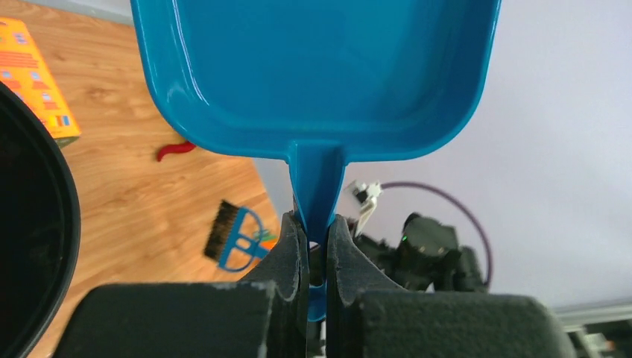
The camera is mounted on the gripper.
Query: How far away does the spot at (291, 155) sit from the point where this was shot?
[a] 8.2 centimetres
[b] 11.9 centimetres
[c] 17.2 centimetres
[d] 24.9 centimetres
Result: b
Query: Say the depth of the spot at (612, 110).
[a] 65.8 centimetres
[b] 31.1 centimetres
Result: a
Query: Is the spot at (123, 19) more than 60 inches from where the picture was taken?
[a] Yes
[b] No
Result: b
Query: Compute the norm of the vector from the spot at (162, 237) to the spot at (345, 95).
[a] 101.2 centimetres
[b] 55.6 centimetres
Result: b
